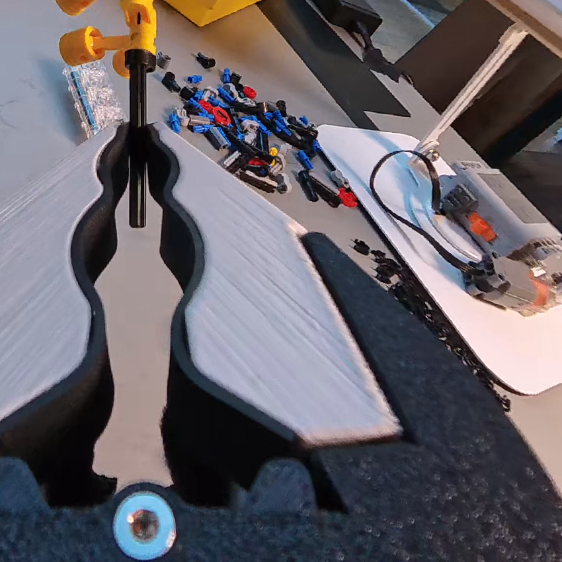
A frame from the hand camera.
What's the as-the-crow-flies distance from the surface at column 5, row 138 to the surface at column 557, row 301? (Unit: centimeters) about 36.3 centimeters
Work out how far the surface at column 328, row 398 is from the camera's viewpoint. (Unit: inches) about 3.0 inches
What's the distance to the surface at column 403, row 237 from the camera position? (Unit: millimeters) about 402 millimeters
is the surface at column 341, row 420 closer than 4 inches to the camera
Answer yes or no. yes
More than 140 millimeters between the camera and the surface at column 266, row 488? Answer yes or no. no
